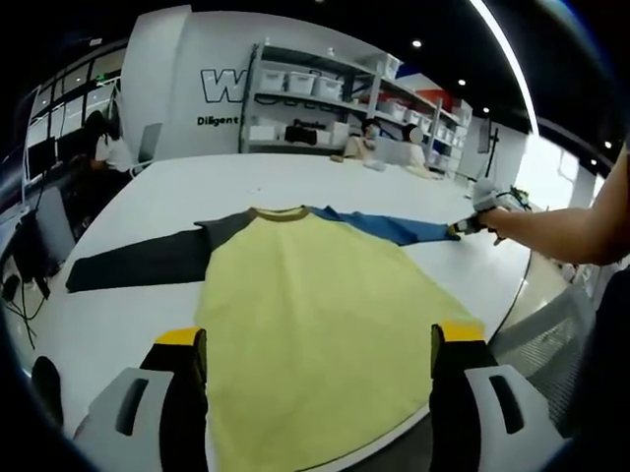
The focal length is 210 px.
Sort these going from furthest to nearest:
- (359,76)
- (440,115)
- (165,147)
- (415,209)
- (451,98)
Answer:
(451,98)
(440,115)
(359,76)
(165,147)
(415,209)

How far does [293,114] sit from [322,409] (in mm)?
2978

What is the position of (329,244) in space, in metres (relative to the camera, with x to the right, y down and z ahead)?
(0.016, 0.014, 0.367)

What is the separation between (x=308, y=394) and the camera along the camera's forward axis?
0.149 metres

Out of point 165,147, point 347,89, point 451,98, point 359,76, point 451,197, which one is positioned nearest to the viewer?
point 451,197

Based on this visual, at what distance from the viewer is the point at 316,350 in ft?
0.634

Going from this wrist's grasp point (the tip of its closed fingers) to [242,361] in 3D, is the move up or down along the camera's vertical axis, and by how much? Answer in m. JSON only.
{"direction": "down", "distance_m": 0.070}

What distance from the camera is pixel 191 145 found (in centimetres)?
204.2

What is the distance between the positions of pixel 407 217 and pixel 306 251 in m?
0.348

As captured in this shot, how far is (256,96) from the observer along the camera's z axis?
2104 millimetres

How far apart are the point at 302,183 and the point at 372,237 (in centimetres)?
34.8

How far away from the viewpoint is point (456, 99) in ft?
11.723

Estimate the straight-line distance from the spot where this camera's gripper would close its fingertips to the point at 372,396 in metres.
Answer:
0.118

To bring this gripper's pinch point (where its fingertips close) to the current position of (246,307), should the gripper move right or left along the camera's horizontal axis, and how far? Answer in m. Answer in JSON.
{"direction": "left", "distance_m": 0.083}

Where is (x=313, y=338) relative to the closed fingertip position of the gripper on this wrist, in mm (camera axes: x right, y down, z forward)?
(-4, 59, 81)

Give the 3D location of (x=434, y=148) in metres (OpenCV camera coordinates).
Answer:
(2.351, -1.790, 3.569)

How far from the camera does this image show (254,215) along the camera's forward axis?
0.405 metres

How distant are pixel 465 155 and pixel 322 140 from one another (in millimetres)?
3916

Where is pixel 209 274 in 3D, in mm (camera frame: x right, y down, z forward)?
(-144, 50, 242)

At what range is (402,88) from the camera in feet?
7.648

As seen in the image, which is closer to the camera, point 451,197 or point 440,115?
point 451,197

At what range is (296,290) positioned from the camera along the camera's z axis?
0.263 metres

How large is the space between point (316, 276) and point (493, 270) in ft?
1.443

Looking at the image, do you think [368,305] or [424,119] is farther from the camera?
[424,119]

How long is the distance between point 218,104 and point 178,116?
51.4 cm

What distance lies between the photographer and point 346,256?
13.66 inches

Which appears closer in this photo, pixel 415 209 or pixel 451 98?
pixel 415 209
